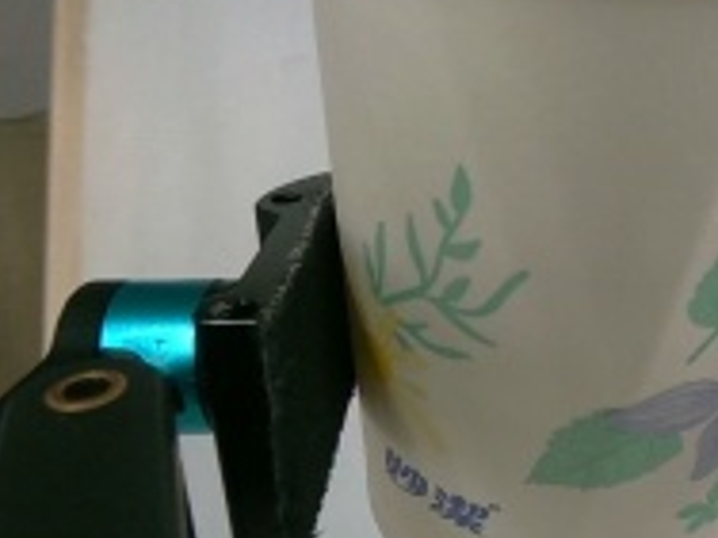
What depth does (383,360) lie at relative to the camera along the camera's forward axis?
3.57 inches

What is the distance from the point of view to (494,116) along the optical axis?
65 millimetres

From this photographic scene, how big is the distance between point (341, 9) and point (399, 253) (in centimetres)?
2.3

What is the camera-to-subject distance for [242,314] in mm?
76

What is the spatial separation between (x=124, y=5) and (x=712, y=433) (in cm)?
23.6

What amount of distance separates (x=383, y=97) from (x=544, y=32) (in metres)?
0.017

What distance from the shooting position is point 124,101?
0.253 m

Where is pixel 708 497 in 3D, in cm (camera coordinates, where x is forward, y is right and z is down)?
(8.8, 3.9, 2.6)

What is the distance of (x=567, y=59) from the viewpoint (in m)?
0.060

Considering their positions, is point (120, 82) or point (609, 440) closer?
point (609, 440)

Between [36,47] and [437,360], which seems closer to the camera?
[437,360]

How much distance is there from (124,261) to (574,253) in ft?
0.594

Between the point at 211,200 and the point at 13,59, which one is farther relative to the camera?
the point at 13,59

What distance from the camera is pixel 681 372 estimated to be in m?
0.075

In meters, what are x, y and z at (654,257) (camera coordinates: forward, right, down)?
(0.068, 0.025, -0.001)

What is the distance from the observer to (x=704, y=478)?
8.5 centimetres

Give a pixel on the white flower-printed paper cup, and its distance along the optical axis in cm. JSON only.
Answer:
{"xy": [605, 204], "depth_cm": 6.6}

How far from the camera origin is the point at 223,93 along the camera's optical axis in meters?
0.249
